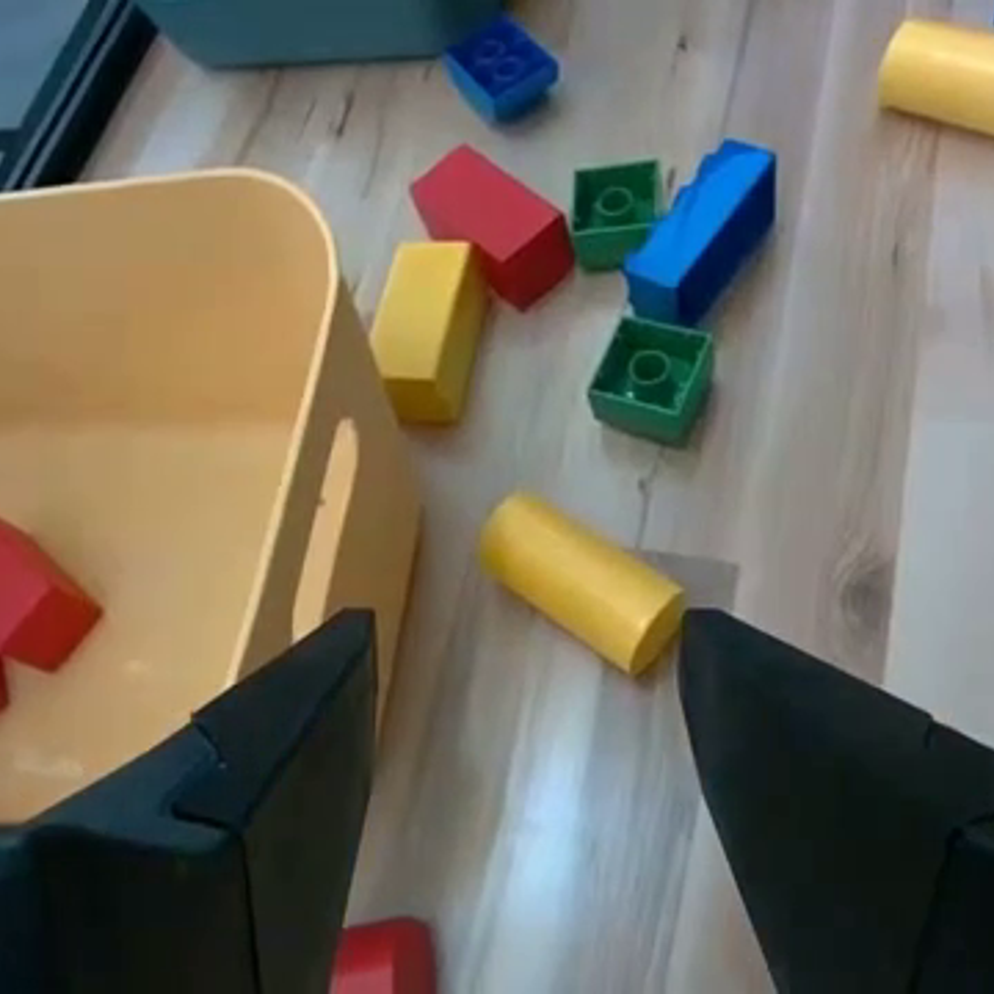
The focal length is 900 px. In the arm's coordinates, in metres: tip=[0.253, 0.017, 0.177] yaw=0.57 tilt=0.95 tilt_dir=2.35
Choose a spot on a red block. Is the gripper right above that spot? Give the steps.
Red block: at (476, 202)
Spot straight below the gripper: (653, 897)
Error right in the picture: about -0.033 m
Error up in the picture: about 0.238 m
Picture right, in the arm's axes = (cos(yaw), sin(yaw)) = (cos(0.57), sin(0.57)) = (0.842, 0.540)
Picture up, in the arm's axes = (-sin(yaw), cos(yaw)) = (-0.540, 0.842)
Move = error right * picture right + error up * picture up = -0.033 * (0.842, 0.540) + 0.238 * (-0.540, 0.842) = (-0.156, 0.183) m
Target = tip + move = (0.253, 0.017) + (-0.156, 0.183) = (0.097, 0.200) m
Distance to move = sqrt((-0.156)^2 + 0.183^2) = 0.240 m
Lined up (within 0.02 m)? 0.240 >= 0.02, so no
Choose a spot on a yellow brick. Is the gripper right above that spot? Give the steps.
Yellow brick: at (432, 299)
Spot straight below the gripper: (653, 897)
Error right in the picture: about -0.051 m
Error up in the picture: about 0.197 m
Picture right, in the arm's axes = (cos(yaw), sin(yaw)) = (cos(0.57), sin(0.57)) = (0.842, 0.540)
Picture up, in the arm's axes = (-sin(yaw), cos(yaw)) = (-0.540, 0.842)
Move = error right * picture right + error up * picture up = -0.051 * (0.842, 0.540) + 0.197 * (-0.540, 0.842) = (-0.149, 0.138) m
Target = tip + move = (0.253, 0.017) + (-0.149, 0.138) = (0.104, 0.155) m
Distance to move = sqrt((-0.149)^2 + 0.138^2) = 0.203 m
Lined up (within 0.02 m)? 0.203 >= 0.02, so no
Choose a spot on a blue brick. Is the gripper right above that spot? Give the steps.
Blue brick: at (708, 233)
Spot straight below the gripper: (653, 897)
Error right in the picture: about 0.048 m
Error up in the picture: about 0.196 m
Picture right, in the arm's axes = (cos(yaw), sin(yaw)) = (cos(0.57), sin(0.57)) = (0.842, 0.540)
Picture up, in the arm's axes = (-sin(yaw), cos(yaw)) = (-0.540, 0.842)
Move = error right * picture right + error up * picture up = 0.048 * (0.842, 0.540) + 0.196 * (-0.540, 0.842) = (-0.065, 0.191) m
Target = tip + move = (0.253, 0.017) + (-0.065, 0.191) = (0.188, 0.208) m
Distance to move = sqrt((-0.065)^2 + 0.191^2) = 0.202 m
Lined up (within 0.02 m)? 0.202 >= 0.02, so no
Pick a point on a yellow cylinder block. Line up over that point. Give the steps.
Yellow cylinder block: at (561, 567)
Spot straight below the gripper: (653, 897)
Error right in the picture: about -0.013 m
Error up in the picture: about 0.088 m
Picture right, in the arm's axes = (cos(yaw), sin(yaw)) = (cos(0.57), sin(0.57)) = (0.842, 0.540)
Picture up, in the arm's axes = (-sin(yaw), cos(yaw)) = (-0.540, 0.842)
Move = error right * picture right + error up * picture up = -0.013 * (0.842, 0.540) + 0.088 * (-0.540, 0.842) = (-0.058, 0.067) m
Target = tip + move = (0.253, 0.017) + (-0.058, 0.067) = (0.195, 0.084) m
Distance to move = sqrt((-0.058)^2 + 0.067^2) = 0.089 m
Lined up before moving (within 0.02 m)? 0.089 >= 0.02, so no
